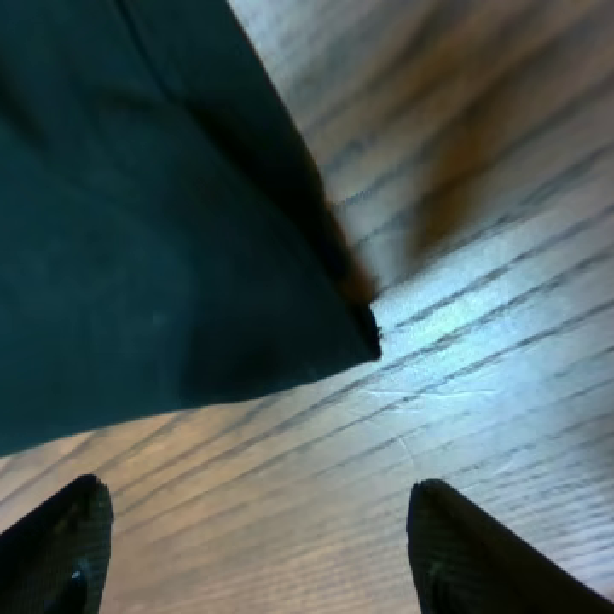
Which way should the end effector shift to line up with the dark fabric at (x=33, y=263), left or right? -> left
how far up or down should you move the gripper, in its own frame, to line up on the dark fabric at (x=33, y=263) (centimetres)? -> 2.6 up
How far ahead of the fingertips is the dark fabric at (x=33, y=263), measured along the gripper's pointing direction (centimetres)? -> 5.1
